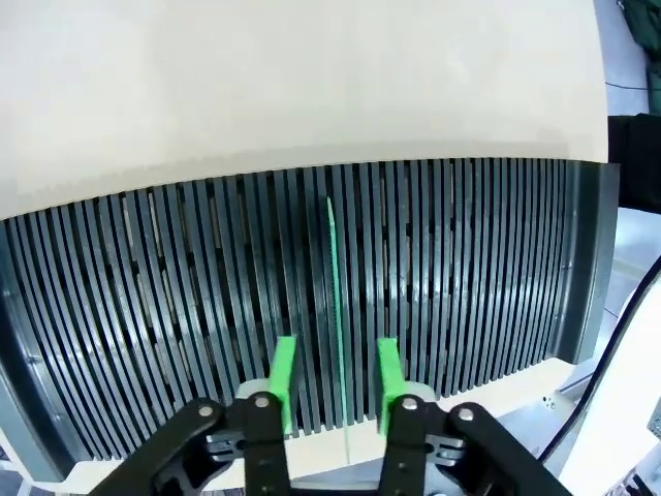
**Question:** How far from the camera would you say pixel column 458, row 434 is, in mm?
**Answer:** Approximately 91 millimetres.

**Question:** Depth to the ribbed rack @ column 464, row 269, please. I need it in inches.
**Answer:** Approximately 9.3 inches.

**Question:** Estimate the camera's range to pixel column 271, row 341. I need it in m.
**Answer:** Approximately 0.212 metres.

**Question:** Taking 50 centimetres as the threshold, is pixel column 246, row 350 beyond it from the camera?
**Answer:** Nope.

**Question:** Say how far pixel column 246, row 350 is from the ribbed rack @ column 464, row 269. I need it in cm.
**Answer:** Approximately 14.9 centimetres.

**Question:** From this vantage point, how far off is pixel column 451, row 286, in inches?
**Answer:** Approximately 9.4 inches.

